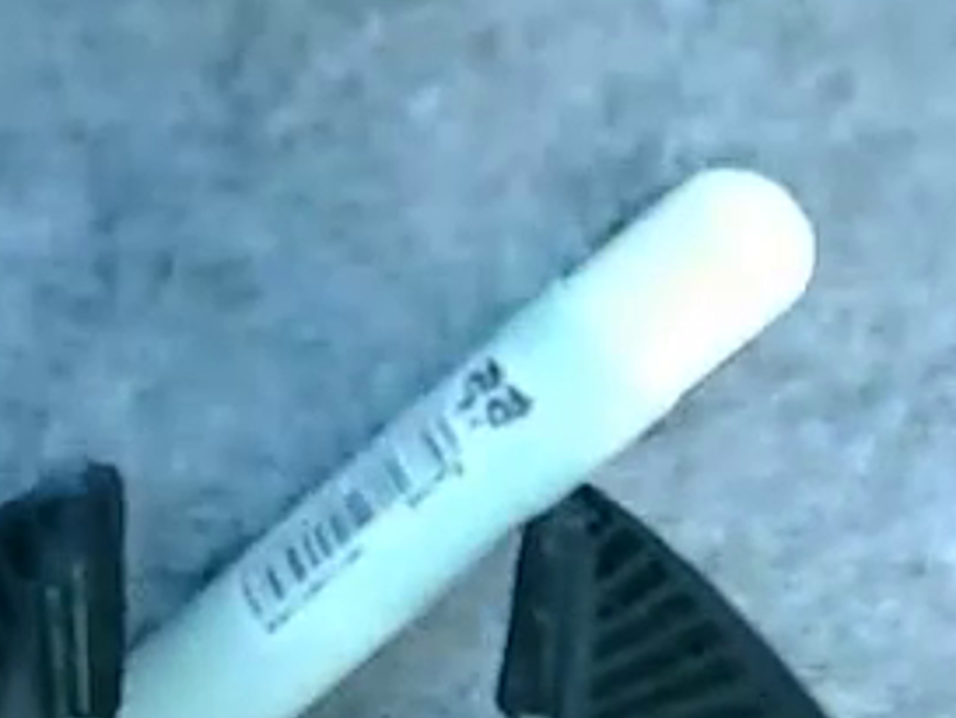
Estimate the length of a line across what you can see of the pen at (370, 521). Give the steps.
Real size ≈ 1.4 cm
Edges: (333, 476), (434, 597)
Size in pixels = √((434 - 333)² + (597 - 476)²) = 158 px
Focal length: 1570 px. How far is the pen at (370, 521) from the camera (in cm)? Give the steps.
Distance = focal length × real size / size in pixels = 1570 × 1.4 / 158 = 13.9 cm
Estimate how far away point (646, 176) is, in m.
0.122
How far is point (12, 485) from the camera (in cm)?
13.3
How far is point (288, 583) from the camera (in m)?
0.136
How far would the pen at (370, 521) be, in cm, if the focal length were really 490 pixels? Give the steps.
Distance = focal length × real size / size in pixels = 490 × 1.4 / 158 = 4.3 cm
